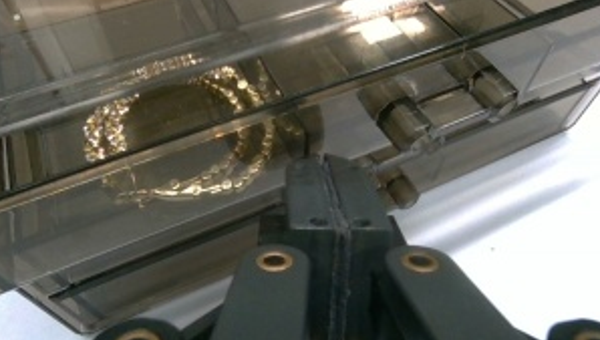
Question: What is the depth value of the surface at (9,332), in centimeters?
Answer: approx. 15.5 centimeters

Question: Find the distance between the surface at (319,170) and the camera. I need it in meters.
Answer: approx. 0.100 meters

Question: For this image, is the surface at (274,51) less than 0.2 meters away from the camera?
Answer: yes

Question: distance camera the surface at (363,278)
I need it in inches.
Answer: approx. 3.2 inches

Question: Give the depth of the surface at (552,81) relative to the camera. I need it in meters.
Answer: approx. 0.170 meters

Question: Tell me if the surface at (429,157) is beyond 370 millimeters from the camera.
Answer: no

